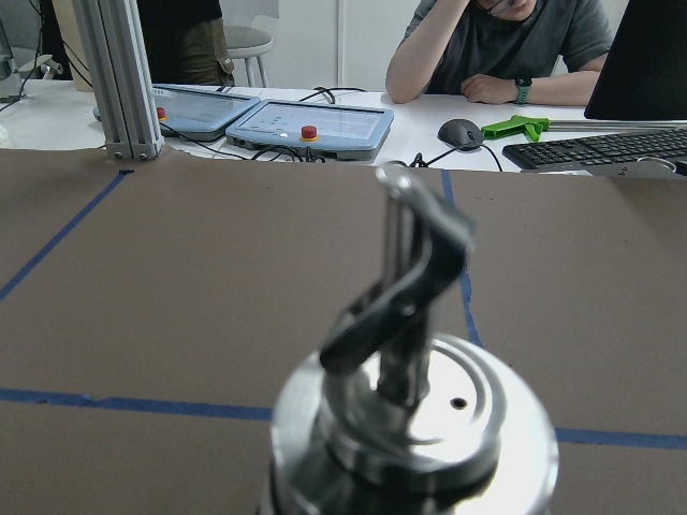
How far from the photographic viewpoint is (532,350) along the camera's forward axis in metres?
0.38

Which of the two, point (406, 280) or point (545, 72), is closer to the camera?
point (406, 280)

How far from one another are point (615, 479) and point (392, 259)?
228 millimetres

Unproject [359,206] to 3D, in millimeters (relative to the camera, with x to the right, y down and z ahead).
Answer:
(16, -56, 561)

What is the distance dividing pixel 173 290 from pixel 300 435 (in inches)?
10.76

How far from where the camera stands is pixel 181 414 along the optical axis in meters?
0.32

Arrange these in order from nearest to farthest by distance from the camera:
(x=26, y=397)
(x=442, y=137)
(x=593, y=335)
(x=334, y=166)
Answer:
(x=26, y=397) < (x=593, y=335) < (x=334, y=166) < (x=442, y=137)

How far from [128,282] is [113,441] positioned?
0.548 ft

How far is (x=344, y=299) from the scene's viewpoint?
0.42m

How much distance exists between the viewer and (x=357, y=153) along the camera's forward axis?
889 mm

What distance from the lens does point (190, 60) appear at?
1565mm

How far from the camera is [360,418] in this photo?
180mm

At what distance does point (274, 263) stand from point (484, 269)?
196 mm

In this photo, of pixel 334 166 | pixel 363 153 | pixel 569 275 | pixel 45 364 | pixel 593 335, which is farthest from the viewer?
pixel 363 153

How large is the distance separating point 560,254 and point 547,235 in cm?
3.6

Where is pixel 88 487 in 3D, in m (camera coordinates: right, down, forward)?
(-0.145, 0.131, 0.279)

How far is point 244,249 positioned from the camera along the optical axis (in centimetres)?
48.4

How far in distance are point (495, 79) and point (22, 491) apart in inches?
47.18

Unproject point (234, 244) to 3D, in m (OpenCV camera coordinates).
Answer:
(-0.109, -0.012, 0.490)

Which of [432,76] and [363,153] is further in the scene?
[432,76]

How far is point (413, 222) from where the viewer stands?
0.16m

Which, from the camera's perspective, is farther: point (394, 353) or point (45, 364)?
point (45, 364)

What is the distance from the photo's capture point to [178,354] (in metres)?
0.36
